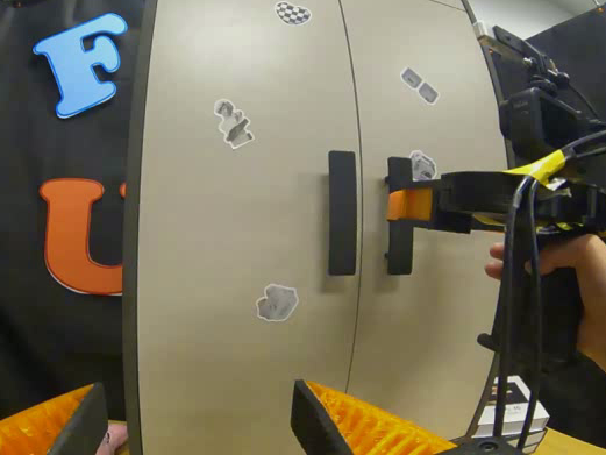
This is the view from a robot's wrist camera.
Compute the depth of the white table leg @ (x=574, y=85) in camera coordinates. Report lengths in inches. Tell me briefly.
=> I can't find the white table leg in this picture.
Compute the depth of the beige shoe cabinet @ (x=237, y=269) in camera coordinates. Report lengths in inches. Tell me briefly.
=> I'd estimate 14.8 in.
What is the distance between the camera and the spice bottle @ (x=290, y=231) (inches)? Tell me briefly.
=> I can't find the spice bottle in this picture.
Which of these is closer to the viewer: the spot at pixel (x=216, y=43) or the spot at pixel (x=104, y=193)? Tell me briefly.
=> The spot at pixel (x=216, y=43) is nearer the lens.
